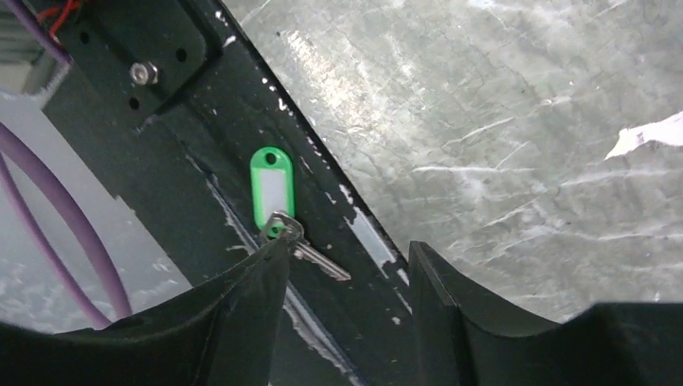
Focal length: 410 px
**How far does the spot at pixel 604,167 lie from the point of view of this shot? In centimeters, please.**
16.8

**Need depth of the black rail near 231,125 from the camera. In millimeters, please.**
215

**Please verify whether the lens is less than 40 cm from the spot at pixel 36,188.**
Yes.

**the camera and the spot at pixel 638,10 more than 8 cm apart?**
Yes.

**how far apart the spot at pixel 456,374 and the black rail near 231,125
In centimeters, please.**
17.6

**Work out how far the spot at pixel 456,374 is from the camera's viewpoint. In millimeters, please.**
71

